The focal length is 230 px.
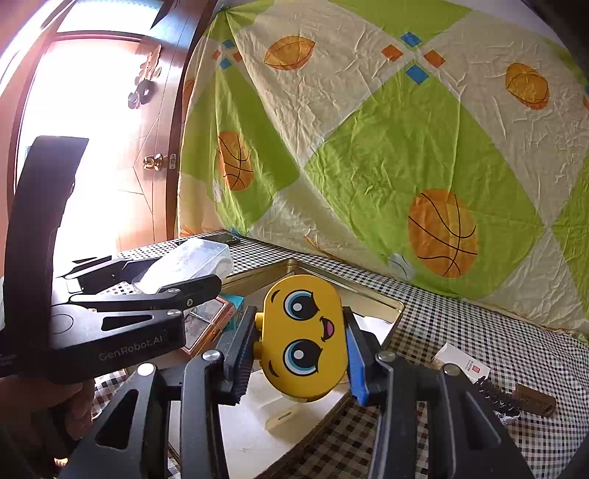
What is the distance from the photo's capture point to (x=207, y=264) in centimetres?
16.2

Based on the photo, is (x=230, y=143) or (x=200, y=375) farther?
(x=230, y=143)

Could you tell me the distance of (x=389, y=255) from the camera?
1.398ft

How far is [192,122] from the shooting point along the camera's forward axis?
55.1 cm

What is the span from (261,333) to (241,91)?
61.5 centimetres

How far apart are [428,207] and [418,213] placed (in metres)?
0.022

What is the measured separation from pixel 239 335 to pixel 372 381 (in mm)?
57

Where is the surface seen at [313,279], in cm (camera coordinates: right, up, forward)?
(0.8, -1.3, 11.5)

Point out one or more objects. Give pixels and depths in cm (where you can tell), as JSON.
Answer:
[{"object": "yellow cartoon-face toy", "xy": [304, 337], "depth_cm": 9.4}, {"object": "small white carton", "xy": [460, 363]}, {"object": "brown comb-like bar", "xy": [523, 400]}, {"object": "copper-framed flat case", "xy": [206, 326], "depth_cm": 19.7}]

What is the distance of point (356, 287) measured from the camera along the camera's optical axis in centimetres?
30.9

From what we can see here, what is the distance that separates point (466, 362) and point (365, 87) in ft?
1.578

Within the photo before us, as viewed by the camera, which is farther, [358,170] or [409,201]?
[358,170]

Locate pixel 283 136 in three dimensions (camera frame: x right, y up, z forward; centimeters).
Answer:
(-3.1, 26.6, 46.5)

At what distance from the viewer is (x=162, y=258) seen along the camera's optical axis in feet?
0.563

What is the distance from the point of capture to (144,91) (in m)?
0.632

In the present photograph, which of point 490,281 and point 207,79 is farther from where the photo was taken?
point 207,79

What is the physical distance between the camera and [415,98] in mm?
304

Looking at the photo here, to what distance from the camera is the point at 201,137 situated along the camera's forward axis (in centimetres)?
57.3
